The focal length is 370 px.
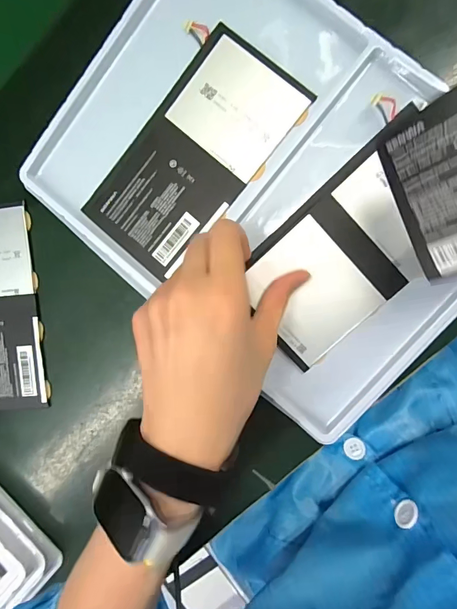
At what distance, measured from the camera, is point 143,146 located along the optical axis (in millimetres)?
282

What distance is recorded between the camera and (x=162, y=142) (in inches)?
10.99

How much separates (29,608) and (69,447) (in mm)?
108

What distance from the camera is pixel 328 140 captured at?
10.34 inches

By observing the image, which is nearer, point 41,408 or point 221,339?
point 221,339

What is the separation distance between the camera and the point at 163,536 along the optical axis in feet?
0.627

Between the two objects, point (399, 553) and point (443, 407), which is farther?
point (443, 407)

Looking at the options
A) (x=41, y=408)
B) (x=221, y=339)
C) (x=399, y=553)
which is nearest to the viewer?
(x=221, y=339)

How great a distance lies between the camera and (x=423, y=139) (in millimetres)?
169

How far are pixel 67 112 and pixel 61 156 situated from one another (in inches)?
1.38

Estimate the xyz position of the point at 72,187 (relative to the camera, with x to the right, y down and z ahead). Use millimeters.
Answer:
(-139, -105, 329)

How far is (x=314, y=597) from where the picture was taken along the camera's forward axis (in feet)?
0.861

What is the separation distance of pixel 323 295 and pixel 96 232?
0.588 feet

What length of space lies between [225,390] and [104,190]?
0.624 ft

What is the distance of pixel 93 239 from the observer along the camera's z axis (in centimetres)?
28.7

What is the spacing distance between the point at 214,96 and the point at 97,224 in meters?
0.131

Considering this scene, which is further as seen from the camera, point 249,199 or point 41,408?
point 41,408

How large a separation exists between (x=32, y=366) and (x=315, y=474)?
0.278 m

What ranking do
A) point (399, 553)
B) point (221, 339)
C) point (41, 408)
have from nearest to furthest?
point (221, 339) < point (399, 553) < point (41, 408)

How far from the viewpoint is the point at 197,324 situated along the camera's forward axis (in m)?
0.190

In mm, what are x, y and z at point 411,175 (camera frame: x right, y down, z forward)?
(89, -62, 179)

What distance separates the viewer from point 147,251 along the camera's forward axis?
0.938ft

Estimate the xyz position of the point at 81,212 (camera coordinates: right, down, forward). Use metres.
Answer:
(-0.117, -0.073, 0.292)
